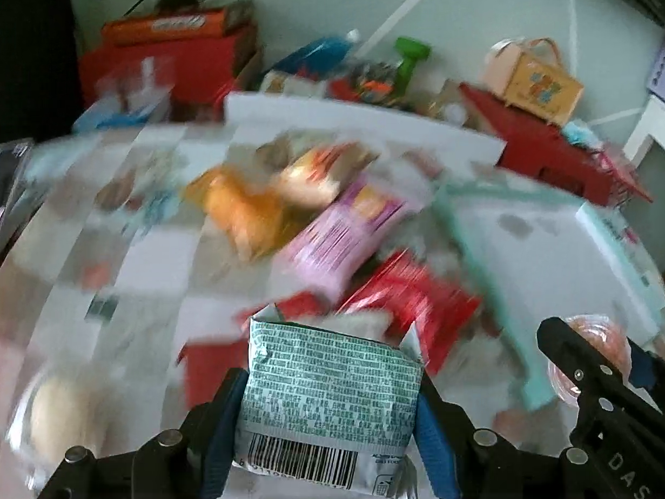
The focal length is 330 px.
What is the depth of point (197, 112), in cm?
48.0
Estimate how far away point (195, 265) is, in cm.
24.8
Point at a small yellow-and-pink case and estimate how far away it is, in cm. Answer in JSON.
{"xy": [535, 79], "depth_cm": 48.4}
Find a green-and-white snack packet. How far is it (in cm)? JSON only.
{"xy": [330, 394], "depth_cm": 10.0}
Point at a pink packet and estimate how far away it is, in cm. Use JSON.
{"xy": [341, 237], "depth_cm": 23.4}
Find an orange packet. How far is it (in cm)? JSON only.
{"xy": [239, 210], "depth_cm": 23.9}
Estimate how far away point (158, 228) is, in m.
0.262
